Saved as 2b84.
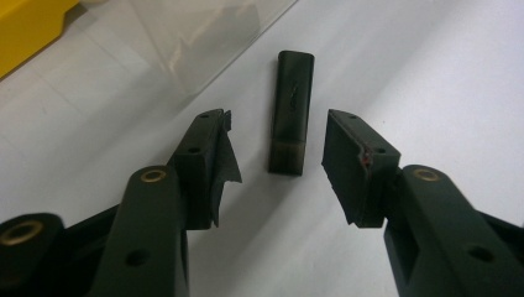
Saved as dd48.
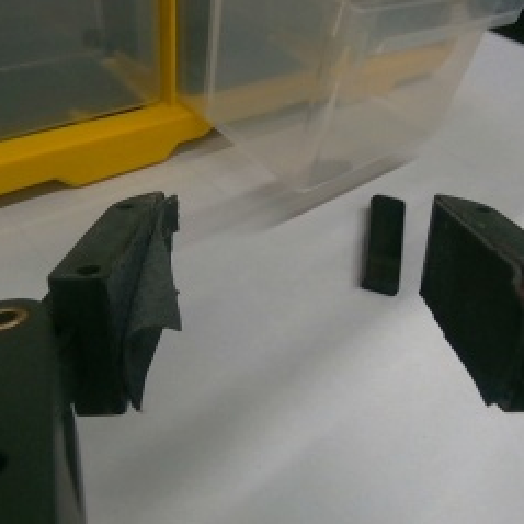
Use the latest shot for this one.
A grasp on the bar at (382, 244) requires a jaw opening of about 1.8 cm.
